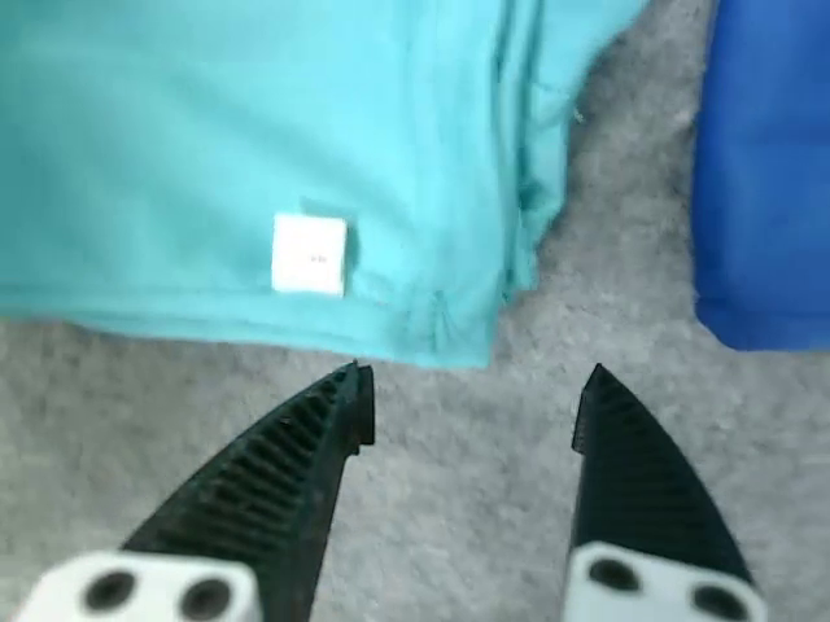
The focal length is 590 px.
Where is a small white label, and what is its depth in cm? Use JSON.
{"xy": [309, 242], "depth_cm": 14.2}
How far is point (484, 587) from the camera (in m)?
0.194
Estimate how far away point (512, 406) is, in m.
0.167
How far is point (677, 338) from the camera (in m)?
0.156
